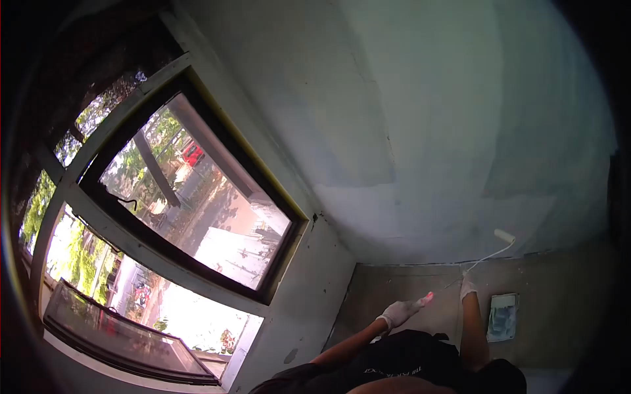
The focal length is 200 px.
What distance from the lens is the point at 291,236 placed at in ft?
3.44

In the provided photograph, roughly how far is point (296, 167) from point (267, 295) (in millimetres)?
614

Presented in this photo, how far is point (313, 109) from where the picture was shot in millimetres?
631

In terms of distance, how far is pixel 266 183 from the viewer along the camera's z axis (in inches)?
33.33

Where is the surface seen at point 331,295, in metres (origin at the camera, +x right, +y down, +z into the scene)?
(0.114, 0.672, 1.320)

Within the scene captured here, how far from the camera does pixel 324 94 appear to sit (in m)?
0.58

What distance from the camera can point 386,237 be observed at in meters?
1.31

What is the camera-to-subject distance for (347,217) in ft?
3.72

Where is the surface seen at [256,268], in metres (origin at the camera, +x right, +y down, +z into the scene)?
(-0.814, 0.941, 2.609)

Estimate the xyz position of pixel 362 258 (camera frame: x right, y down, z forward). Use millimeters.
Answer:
(371, 458, 1531)

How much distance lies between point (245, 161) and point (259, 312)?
672 millimetres

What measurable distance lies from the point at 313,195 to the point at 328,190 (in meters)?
0.10

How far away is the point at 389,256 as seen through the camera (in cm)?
147.4

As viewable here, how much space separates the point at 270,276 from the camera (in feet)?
3.05

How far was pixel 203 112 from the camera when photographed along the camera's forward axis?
0.60 m

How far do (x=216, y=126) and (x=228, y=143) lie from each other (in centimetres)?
8.1

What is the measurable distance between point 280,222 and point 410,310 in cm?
111.5
